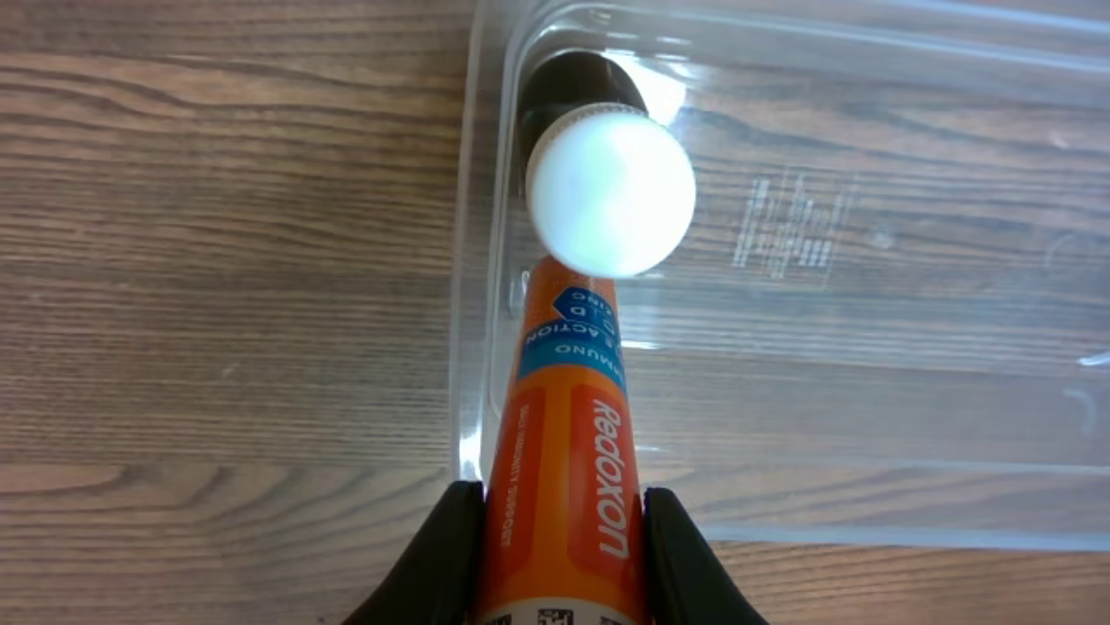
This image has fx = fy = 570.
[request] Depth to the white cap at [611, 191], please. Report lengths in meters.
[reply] approx. 0.095 meters
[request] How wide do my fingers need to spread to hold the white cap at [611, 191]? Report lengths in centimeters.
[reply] approx. 2.9 centimeters
